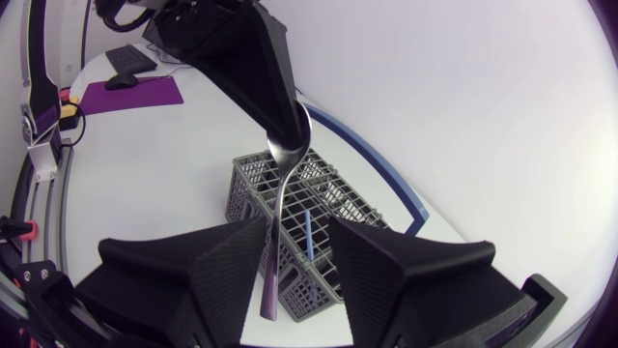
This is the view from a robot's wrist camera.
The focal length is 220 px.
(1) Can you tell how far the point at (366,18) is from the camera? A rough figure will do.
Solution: Looks like 68 centimetres.
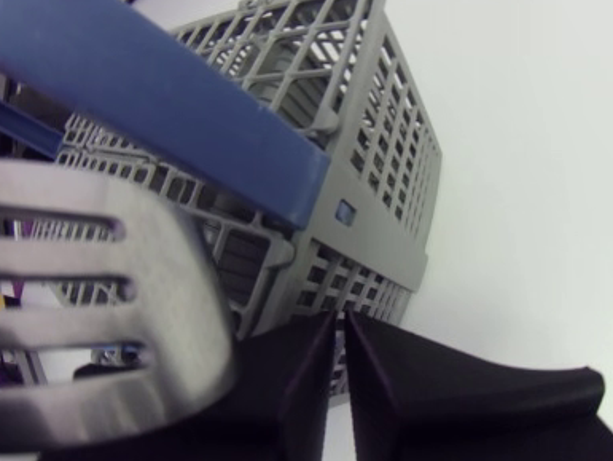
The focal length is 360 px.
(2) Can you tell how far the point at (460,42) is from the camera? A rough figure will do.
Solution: Looks like 21 centimetres.
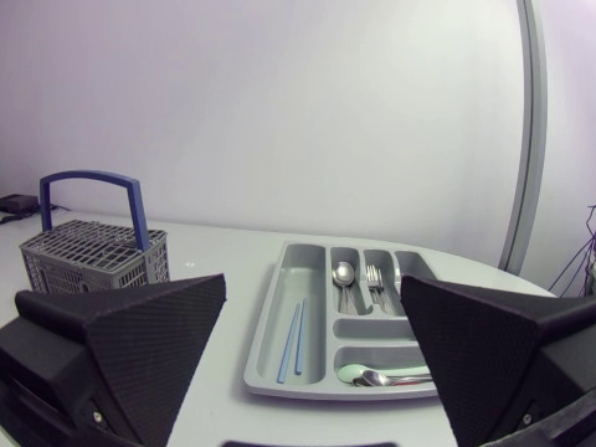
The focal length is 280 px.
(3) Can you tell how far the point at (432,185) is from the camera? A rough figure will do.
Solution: Looks like 78 centimetres.
